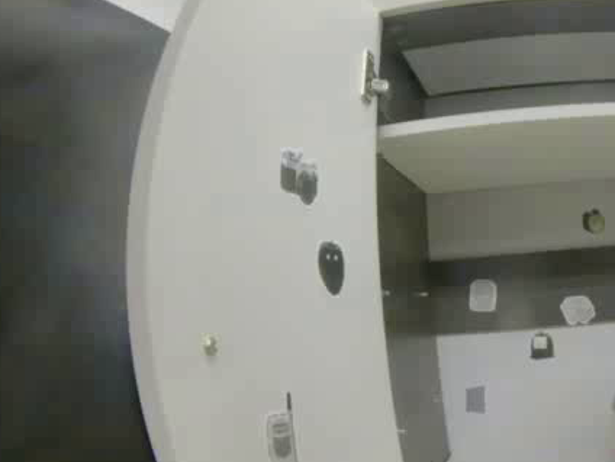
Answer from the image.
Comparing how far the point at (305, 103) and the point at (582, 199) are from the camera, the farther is the point at (582, 199).
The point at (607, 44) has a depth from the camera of 44.5 cm.
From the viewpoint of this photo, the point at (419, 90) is 62.2 cm away.
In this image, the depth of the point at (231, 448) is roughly 19.2 cm.
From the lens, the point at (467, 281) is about 60.1 cm away.
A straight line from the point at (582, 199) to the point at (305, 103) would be 44.9 cm long.
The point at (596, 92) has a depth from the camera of 55.7 cm.
